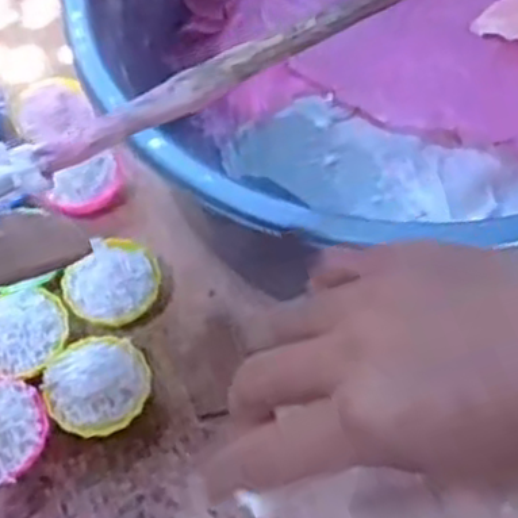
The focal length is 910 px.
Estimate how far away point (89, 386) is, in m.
0.548
